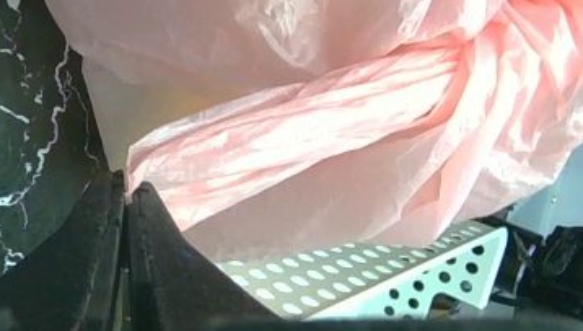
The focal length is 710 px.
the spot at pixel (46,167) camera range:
27.8 cm
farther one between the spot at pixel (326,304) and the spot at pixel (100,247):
the spot at pixel (326,304)
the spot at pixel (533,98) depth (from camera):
20.1 cm
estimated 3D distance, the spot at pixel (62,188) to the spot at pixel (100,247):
20.3 cm
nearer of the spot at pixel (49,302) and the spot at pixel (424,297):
the spot at pixel (49,302)
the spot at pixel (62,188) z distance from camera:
29.0 cm
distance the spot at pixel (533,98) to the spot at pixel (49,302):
15.6 cm
